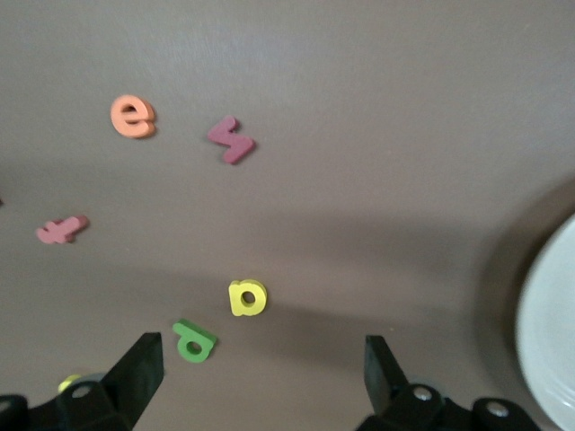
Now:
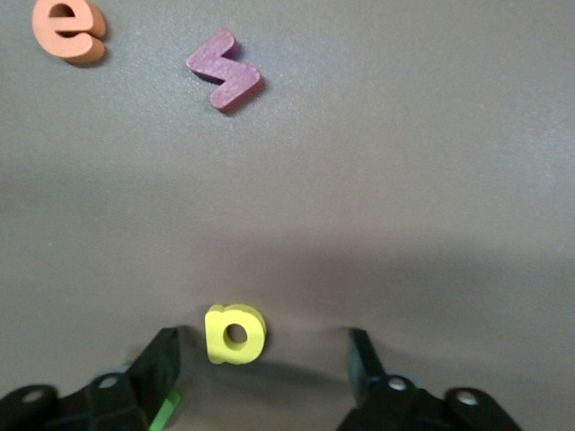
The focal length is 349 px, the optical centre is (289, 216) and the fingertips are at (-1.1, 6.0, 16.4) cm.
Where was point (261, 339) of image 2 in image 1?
[264, 300]
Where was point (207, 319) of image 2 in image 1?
[229, 289]
